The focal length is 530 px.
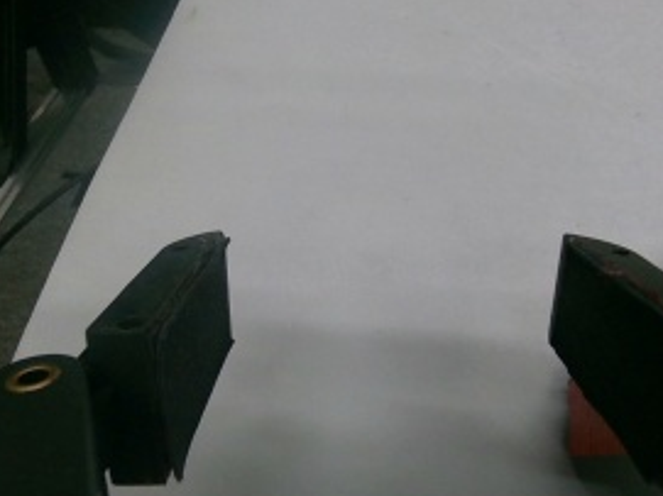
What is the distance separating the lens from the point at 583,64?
0.656ft

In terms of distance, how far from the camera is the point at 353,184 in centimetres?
16.0

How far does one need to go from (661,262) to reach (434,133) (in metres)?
0.08

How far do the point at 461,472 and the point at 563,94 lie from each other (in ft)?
0.46

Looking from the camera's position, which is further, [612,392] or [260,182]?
[260,182]

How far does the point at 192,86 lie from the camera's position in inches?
7.54

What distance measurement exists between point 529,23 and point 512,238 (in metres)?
0.12

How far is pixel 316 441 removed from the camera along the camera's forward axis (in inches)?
4.43

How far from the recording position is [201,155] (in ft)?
0.55

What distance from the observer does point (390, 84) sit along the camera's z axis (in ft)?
0.63

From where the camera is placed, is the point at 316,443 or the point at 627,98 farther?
the point at 627,98

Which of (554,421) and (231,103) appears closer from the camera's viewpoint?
(554,421)

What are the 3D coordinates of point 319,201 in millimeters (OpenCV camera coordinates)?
(-4, -14, 155)

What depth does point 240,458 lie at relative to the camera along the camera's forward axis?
11.1 cm

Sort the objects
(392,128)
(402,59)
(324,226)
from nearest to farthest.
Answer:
(324,226)
(392,128)
(402,59)

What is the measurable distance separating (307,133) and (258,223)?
0.04 m

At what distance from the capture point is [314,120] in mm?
179

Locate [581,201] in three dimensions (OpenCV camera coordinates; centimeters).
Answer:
(7.4, -1.4, 15.5)

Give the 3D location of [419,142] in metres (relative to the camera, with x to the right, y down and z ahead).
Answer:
(0.029, -0.034, 0.172)

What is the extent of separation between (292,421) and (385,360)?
0.03 metres

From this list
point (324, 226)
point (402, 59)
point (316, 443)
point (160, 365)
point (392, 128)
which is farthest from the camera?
point (402, 59)

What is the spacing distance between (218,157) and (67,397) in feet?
0.38

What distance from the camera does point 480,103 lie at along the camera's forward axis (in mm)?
185
